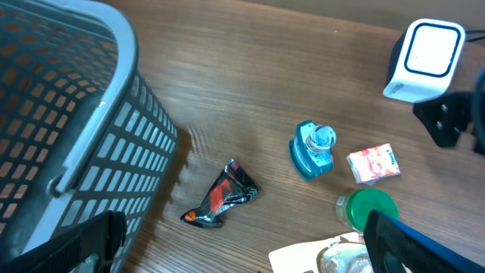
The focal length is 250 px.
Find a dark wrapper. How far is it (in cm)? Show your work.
Location: (233, 189)
Edge pixels: (199, 227), (246, 174)
Size in pixels = sqrt((246 - 199)^2 + (227 - 174)^2) = 71 px
Physical size ≈ 12.3 cm
Distance = focal length * physical size / size in pixels = 250 * 12.3 / 71 = 43.3 cm
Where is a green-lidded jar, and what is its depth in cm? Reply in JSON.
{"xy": [364, 200], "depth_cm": 35.7}
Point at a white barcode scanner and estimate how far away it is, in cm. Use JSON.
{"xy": [427, 50], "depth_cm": 41.5}
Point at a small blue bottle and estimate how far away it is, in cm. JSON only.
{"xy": [312, 143], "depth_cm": 29.7}
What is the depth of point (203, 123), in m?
0.50
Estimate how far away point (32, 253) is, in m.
0.06
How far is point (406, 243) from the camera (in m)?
0.07
